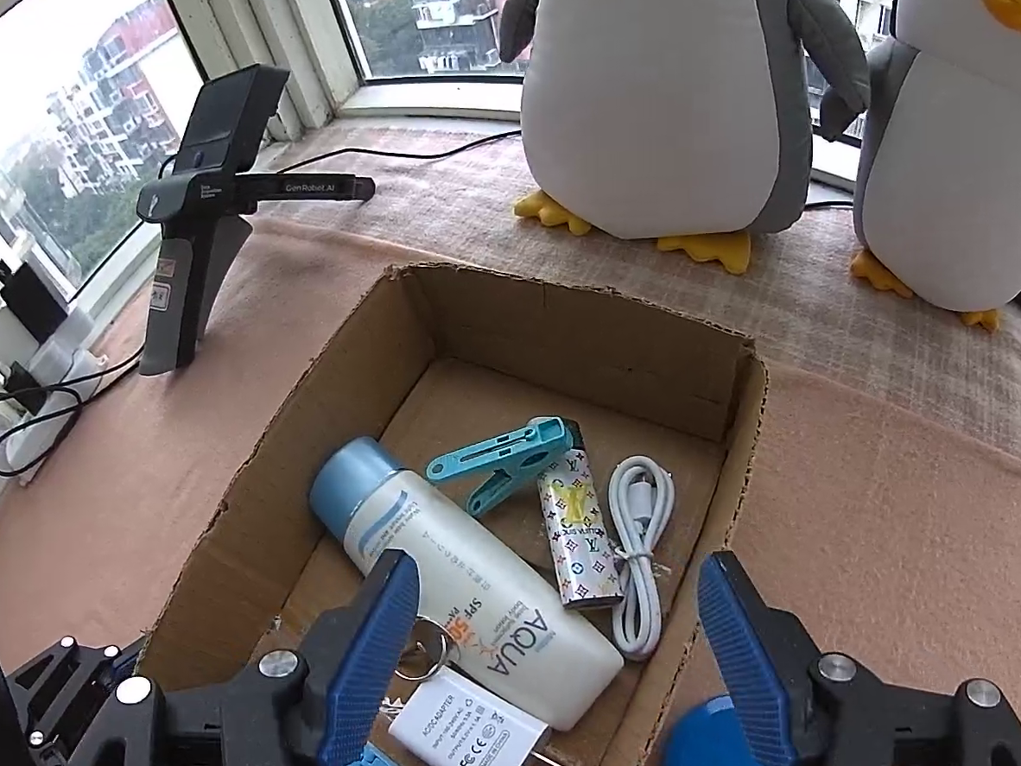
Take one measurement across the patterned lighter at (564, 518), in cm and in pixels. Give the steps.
Real span ≈ 2.2 cm
Opposite edges: (545, 523), (600, 509)
Span in pixels = √((600 − 545)² + (523 − 509)²) = 57 px
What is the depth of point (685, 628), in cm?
14.6
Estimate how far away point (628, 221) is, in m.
0.291
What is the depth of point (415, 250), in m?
0.325
